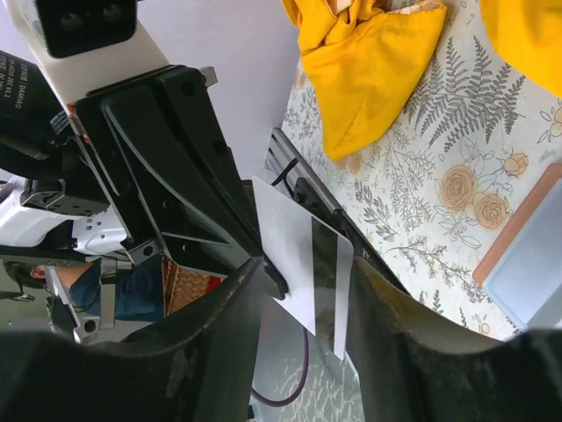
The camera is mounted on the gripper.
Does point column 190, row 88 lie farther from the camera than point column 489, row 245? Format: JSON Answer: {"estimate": false}
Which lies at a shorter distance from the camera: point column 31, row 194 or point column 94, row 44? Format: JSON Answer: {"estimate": "point column 94, row 44"}
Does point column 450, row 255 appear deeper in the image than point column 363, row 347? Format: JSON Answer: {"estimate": true}
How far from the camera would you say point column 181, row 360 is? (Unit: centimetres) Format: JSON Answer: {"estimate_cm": 5.4}
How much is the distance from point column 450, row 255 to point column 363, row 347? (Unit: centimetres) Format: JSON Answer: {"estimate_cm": 24.9}
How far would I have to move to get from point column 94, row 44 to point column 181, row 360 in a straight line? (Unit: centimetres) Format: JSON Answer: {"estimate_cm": 17.8}
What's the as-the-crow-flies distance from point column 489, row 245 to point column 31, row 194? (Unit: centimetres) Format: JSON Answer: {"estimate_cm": 36.8}
